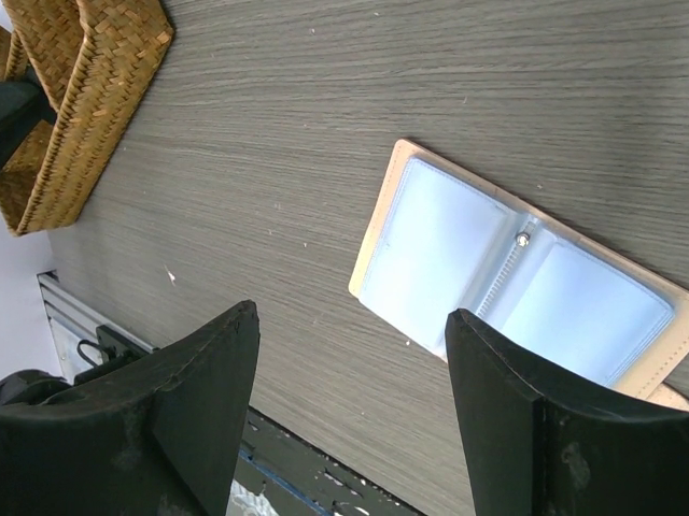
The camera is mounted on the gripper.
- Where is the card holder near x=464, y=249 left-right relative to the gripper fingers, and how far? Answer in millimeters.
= right by 54
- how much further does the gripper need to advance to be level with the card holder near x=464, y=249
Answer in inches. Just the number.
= 2.7
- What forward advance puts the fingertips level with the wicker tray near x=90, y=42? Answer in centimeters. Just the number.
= 22.1
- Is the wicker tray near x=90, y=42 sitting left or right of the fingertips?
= left
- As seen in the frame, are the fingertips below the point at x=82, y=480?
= no
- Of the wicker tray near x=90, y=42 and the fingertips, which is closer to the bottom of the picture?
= the fingertips
